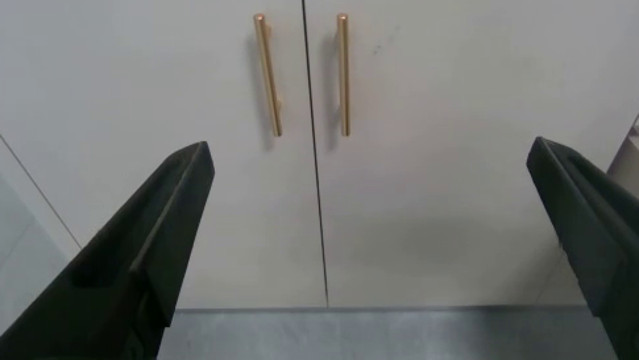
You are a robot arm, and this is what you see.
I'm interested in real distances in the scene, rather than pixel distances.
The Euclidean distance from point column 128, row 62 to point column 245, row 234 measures 30.7 cm.
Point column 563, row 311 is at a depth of 90.8 cm.
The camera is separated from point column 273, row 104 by 48.6 cm.
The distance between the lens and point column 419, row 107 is 49.4 cm.
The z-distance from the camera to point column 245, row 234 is 66.8 cm.
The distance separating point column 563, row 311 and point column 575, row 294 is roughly 13.8 cm.
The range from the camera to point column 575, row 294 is 79.6 cm.
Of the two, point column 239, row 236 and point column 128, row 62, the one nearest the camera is point column 128, row 62.
